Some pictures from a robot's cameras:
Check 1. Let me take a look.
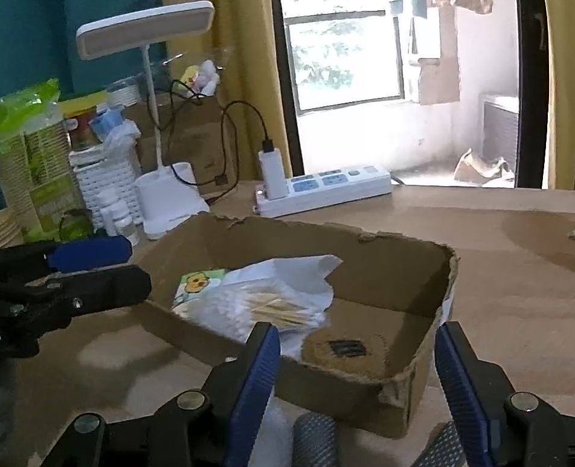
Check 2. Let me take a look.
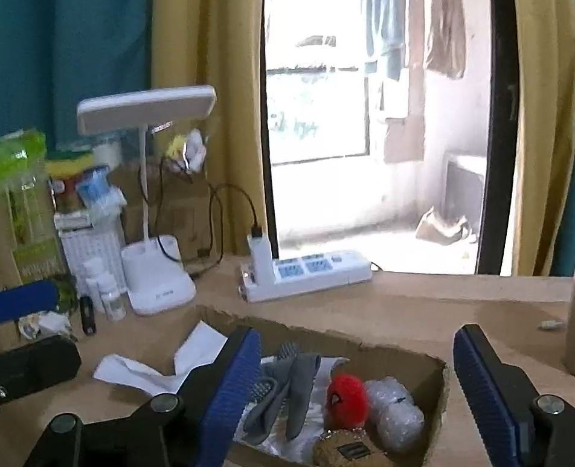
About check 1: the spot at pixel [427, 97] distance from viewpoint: 90 in
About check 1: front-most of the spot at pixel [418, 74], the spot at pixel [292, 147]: the spot at pixel [292, 147]
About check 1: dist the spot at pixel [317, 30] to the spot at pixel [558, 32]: 71 in
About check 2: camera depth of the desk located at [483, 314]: 17 in
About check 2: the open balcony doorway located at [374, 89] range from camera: 92 in
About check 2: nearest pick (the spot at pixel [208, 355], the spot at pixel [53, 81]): the spot at pixel [208, 355]
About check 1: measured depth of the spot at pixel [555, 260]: 12 in
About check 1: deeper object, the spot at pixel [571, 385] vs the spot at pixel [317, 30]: the spot at pixel [317, 30]
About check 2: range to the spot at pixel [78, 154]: 20 in
